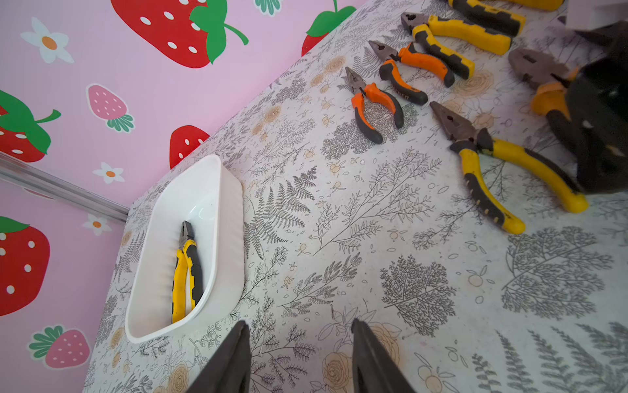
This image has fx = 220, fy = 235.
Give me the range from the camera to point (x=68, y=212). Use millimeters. 546
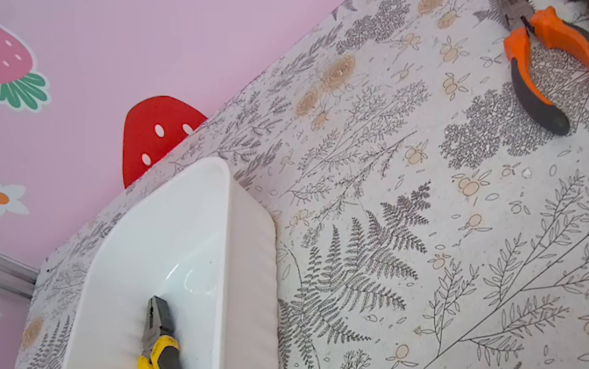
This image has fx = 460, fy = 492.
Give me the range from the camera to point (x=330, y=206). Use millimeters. 360
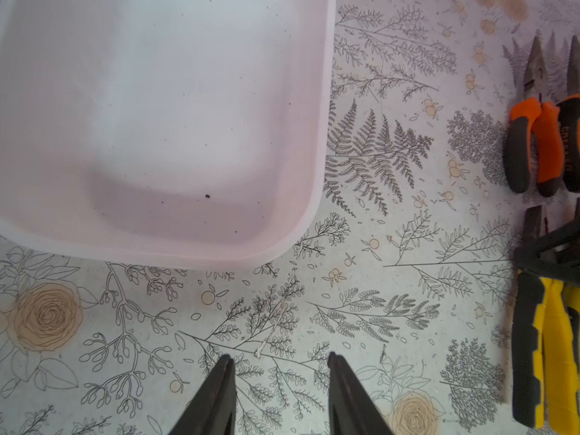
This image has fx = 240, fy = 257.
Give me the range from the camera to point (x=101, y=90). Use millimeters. 170
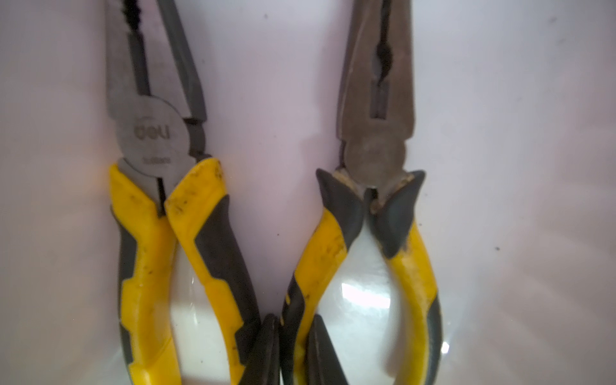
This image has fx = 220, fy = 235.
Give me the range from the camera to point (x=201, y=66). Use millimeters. 68
